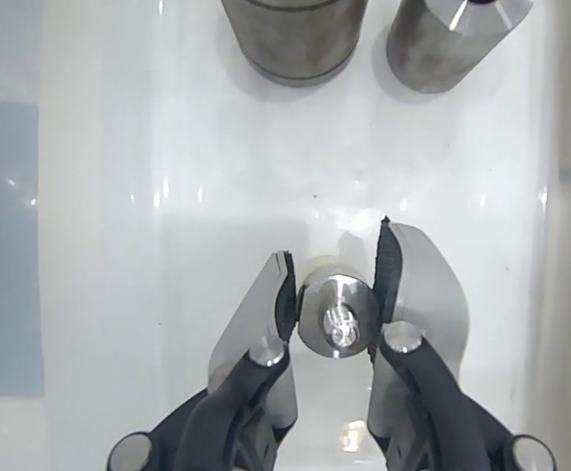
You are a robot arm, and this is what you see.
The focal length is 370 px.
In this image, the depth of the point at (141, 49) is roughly 6.5 in.
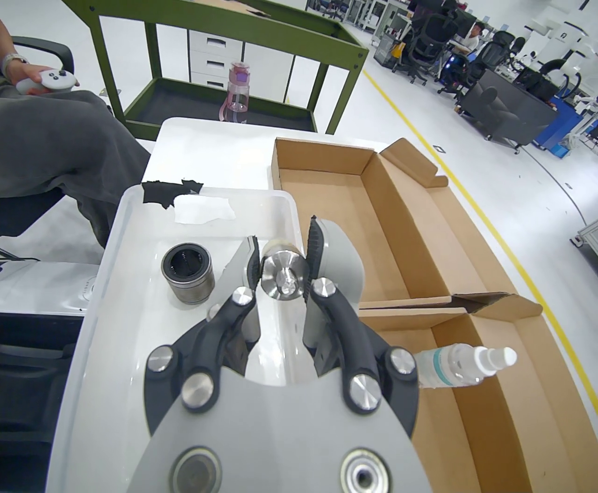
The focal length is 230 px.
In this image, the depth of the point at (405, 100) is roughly 111.6 in.
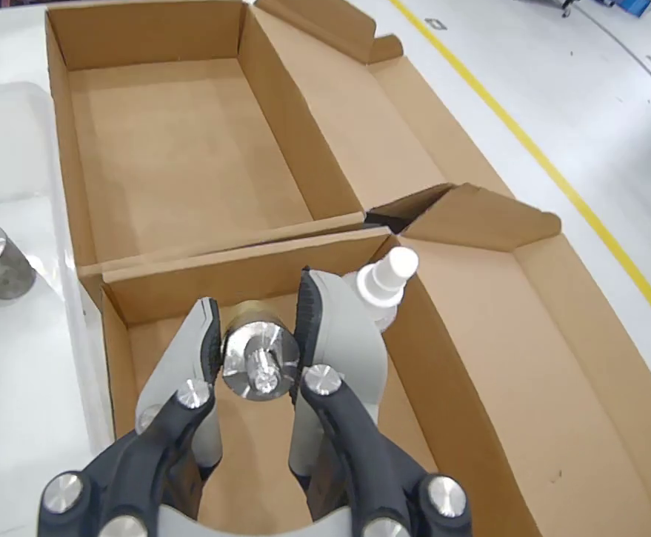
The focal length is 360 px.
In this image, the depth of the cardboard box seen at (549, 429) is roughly 10.4 in.
